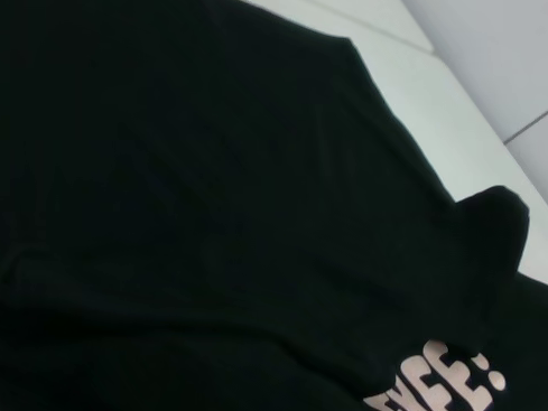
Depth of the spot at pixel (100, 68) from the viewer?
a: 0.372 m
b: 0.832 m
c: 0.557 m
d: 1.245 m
a
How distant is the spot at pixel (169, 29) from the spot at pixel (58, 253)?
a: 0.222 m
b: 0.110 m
a
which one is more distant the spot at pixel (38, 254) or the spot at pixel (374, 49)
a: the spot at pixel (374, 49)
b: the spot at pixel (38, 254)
a
